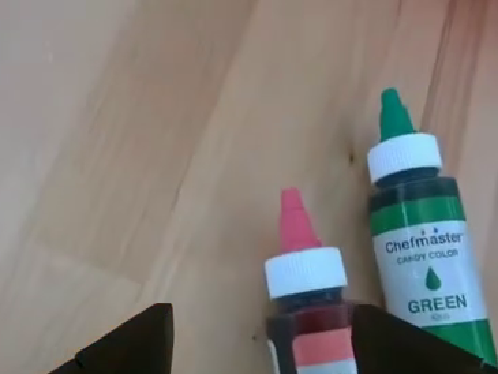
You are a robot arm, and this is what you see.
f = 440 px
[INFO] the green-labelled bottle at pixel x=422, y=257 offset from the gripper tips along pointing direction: 59 millimeters
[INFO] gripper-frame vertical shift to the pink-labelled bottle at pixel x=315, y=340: Down by 24 millimeters
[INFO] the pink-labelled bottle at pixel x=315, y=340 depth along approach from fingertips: 31 millimeters
